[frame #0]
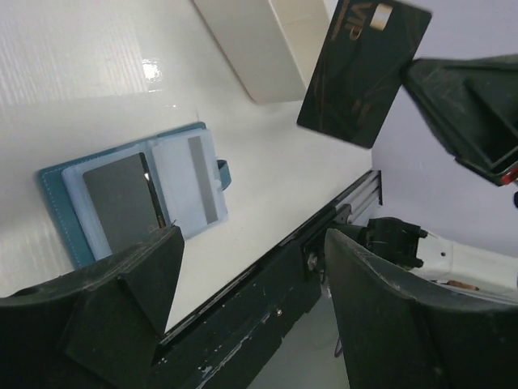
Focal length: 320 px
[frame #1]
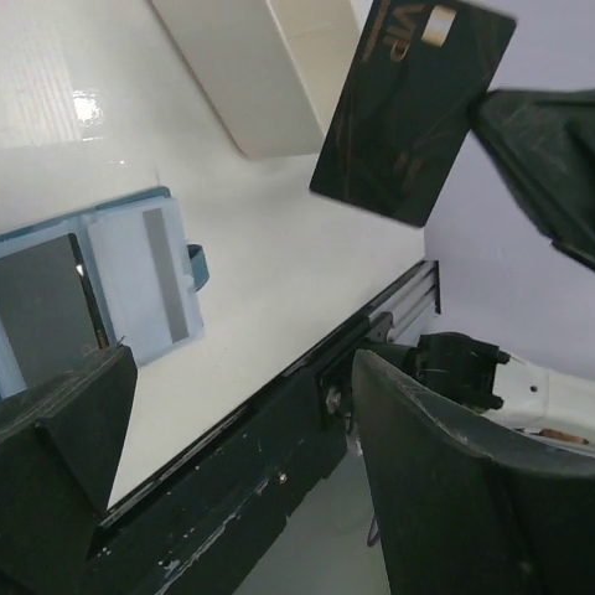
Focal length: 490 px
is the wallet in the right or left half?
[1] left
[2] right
1
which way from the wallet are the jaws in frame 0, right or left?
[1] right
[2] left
1
